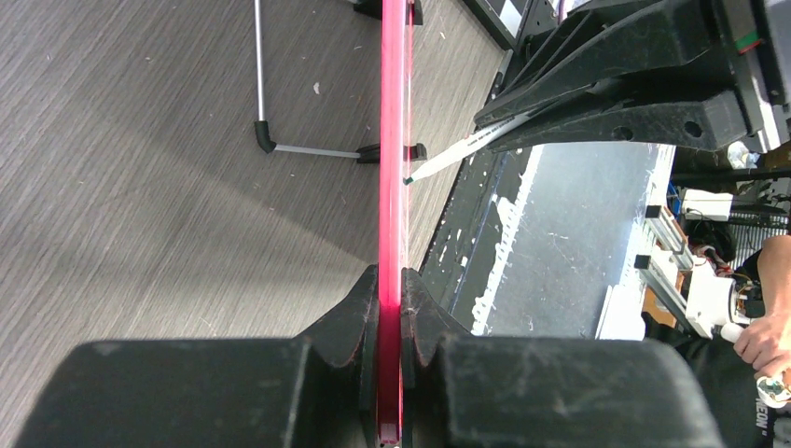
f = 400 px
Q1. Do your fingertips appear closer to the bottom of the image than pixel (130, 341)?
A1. No.

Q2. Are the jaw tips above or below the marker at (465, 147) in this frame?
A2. The jaw tips appear below the marker at (465, 147) in the frame.

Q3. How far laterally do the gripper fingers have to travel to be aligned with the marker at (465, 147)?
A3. 0.044 metres right.

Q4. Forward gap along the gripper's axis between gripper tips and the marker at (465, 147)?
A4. 0.108 metres or so.

